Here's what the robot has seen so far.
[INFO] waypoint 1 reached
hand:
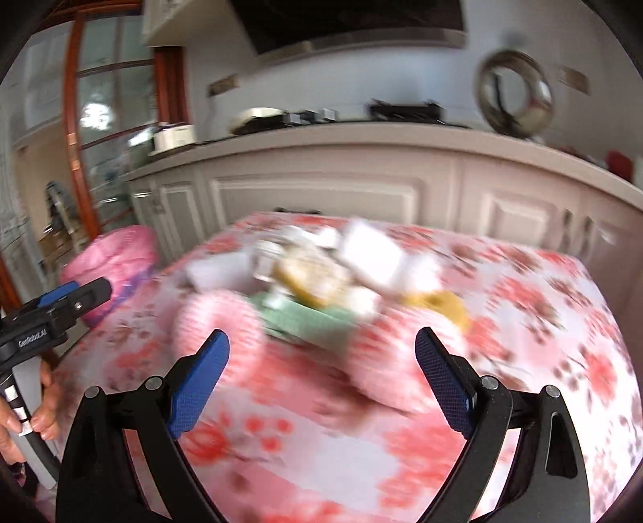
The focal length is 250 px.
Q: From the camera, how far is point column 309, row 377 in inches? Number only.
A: 8.4
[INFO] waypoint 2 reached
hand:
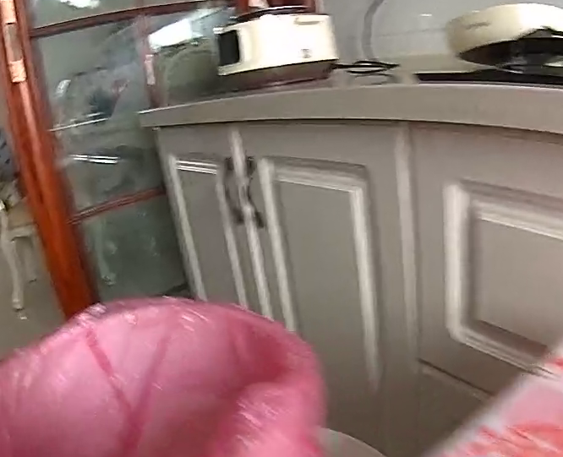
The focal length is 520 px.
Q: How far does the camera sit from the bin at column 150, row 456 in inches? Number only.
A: 15.5
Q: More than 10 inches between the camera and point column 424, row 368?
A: Yes.
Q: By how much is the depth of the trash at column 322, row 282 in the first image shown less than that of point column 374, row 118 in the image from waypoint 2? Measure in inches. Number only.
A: 13.9
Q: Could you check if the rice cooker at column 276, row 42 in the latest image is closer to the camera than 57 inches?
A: Yes.
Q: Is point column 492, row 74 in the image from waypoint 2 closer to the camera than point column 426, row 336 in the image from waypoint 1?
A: No.
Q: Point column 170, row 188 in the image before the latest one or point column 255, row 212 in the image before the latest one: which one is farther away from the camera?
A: point column 170, row 188 in the image before the latest one
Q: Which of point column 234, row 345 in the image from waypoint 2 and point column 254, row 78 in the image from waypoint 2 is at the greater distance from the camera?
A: point column 254, row 78 in the image from waypoint 2
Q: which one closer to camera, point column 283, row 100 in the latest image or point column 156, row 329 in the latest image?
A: point column 156, row 329 in the latest image
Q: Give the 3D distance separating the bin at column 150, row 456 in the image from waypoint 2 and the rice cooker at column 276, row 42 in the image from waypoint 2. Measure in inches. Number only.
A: 37.6
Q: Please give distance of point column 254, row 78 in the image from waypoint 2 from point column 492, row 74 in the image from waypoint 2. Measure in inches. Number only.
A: 26.2
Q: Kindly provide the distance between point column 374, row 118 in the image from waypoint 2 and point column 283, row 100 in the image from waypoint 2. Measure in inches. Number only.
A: 7.0
